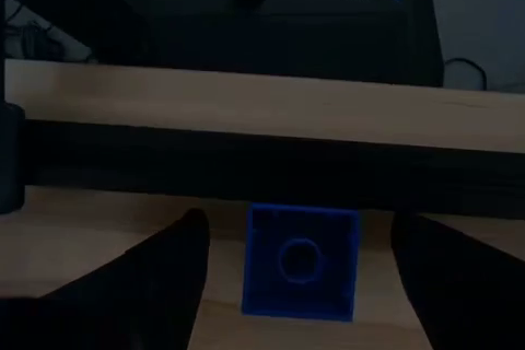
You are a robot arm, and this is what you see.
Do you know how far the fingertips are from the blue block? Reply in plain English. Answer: About 1.0 cm.
